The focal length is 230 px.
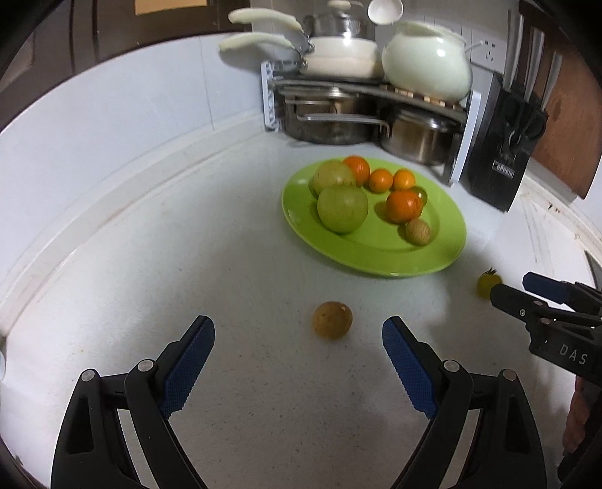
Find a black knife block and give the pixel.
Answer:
(500, 151)

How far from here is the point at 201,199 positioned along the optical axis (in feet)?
0.959

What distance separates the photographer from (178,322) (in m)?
0.172

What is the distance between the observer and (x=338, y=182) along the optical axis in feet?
0.773

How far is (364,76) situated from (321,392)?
1.477 feet

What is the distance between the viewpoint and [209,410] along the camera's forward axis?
0.125m

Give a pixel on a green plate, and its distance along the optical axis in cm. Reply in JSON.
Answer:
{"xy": [376, 259], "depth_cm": 19.3}

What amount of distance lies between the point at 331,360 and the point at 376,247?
11.6cm

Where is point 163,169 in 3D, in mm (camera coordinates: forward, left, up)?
(326, 228, 145)

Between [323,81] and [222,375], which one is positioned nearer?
[222,375]

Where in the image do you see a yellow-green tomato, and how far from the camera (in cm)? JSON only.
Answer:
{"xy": [488, 284], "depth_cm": 16.2}

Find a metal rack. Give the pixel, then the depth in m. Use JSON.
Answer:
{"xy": [361, 86], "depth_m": 0.287}

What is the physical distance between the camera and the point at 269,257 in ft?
0.717

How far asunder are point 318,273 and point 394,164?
0.737 ft

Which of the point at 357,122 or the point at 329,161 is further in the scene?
the point at 357,122

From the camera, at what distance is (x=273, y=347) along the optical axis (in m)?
0.160

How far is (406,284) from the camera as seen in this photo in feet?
0.630

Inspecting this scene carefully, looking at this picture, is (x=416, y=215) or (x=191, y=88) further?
(x=191, y=88)

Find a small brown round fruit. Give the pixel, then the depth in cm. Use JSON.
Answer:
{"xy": [333, 321], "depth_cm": 14.9}

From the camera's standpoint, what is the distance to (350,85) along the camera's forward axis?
293 millimetres

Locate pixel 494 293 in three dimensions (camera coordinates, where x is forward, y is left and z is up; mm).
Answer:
(124, -146, -28)

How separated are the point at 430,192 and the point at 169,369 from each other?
0.327 meters
